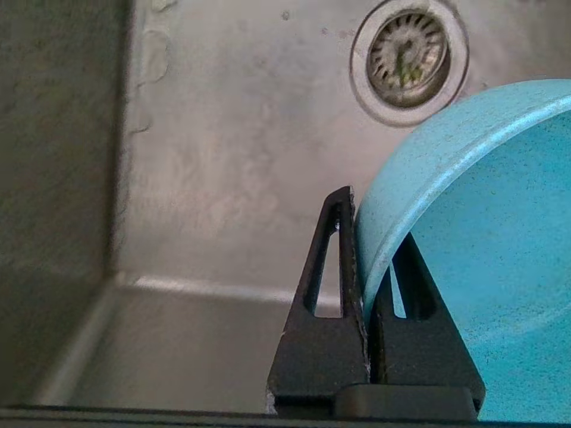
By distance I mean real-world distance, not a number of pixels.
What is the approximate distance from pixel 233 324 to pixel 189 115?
7.41 inches

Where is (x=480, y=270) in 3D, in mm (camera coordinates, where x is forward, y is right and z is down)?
(154, 81, 24)

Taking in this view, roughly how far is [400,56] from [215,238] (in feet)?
0.774

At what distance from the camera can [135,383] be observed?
0.289m

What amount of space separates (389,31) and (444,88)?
74 mm

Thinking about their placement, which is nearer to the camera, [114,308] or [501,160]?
[501,160]

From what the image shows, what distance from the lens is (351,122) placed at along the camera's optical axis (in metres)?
0.347

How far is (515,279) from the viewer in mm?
152

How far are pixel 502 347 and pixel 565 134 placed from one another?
0.087m

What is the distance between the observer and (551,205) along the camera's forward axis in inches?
5.54

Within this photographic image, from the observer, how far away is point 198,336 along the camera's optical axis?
0.338m

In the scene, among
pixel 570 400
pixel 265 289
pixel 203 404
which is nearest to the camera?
pixel 570 400

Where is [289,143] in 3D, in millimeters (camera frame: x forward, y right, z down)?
(346, 4, -63)

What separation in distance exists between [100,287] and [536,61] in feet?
1.488

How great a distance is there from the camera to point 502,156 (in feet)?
0.440

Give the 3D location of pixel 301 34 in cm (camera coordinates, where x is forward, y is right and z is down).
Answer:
(32.0, 1.4, -14.8)

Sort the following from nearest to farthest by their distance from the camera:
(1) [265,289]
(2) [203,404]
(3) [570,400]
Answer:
(3) [570,400], (2) [203,404], (1) [265,289]

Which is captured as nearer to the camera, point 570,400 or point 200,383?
point 570,400

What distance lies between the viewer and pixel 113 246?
0.352 meters

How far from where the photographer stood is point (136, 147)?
0.343m

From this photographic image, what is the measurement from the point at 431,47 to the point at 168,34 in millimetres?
230

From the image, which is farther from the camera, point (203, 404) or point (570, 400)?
point (203, 404)

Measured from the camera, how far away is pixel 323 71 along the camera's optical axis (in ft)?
1.080
